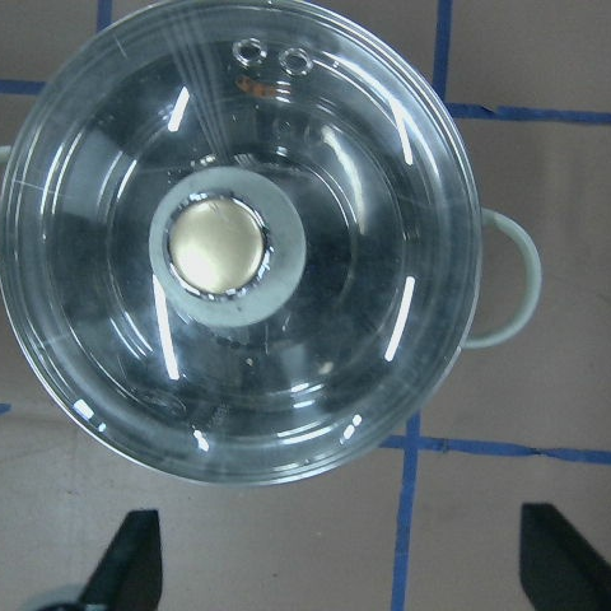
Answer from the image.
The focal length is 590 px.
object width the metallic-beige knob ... 37 mm
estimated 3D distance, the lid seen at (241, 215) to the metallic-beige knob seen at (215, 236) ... 13 mm
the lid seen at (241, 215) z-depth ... 230 mm
